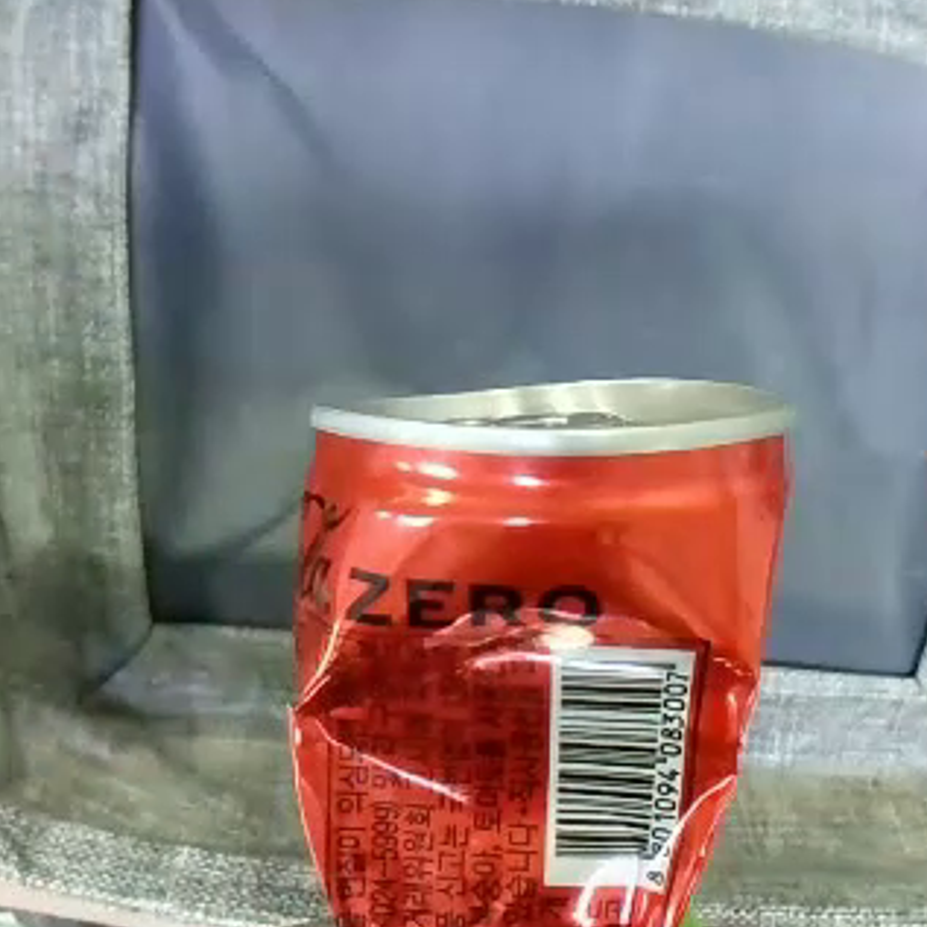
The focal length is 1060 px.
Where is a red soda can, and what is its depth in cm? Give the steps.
Location: (542, 770)
Endpoints: (296, 777), (720, 824)
Size in pixels = √((720 - 296)² + (824 - 777)²) = 427 px
Real size ≈ 4.2 cm
Distance from the camera = focal length × real size / size in pixels = 1060 × 4.2 / 427 = 10.4 cm
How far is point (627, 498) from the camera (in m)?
0.09
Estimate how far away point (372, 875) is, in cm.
10.1
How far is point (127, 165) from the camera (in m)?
0.21
